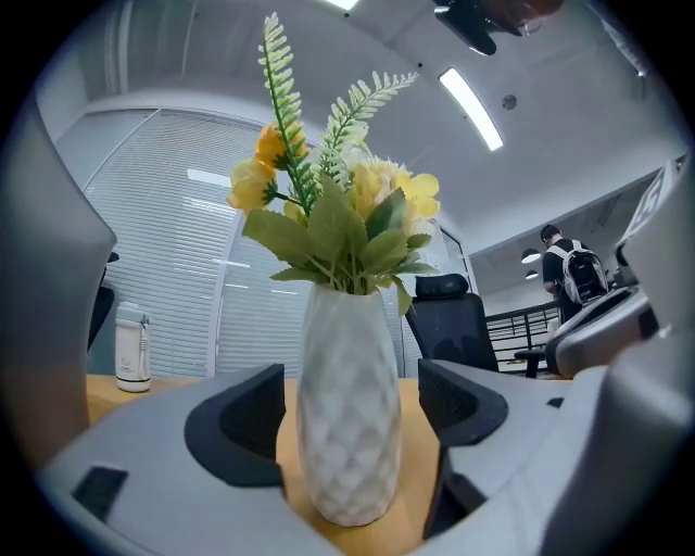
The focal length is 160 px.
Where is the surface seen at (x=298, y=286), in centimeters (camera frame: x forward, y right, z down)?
(77.6, -24.5, 3.1)

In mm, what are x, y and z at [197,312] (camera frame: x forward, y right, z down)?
(503, -594, 128)

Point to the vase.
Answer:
(348, 412)

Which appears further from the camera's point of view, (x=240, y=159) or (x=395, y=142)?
(x=395, y=142)

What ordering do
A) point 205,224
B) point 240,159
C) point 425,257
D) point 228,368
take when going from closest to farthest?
point 228,368
point 205,224
point 240,159
point 425,257

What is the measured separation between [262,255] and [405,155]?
256.3cm

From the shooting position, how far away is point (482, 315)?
782 mm

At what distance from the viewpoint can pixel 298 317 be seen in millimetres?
731

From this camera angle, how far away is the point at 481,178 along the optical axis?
2.172 m

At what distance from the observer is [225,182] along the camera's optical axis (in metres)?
0.685

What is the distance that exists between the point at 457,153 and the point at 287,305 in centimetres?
311.8

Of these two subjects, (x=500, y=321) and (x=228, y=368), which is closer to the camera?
(x=228, y=368)

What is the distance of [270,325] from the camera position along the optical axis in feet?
2.152

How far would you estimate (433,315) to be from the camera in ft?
2.670

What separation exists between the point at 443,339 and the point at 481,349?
0.231 m

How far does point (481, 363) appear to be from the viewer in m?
0.647

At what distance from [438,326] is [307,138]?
1692 millimetres

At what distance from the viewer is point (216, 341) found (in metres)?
0.514
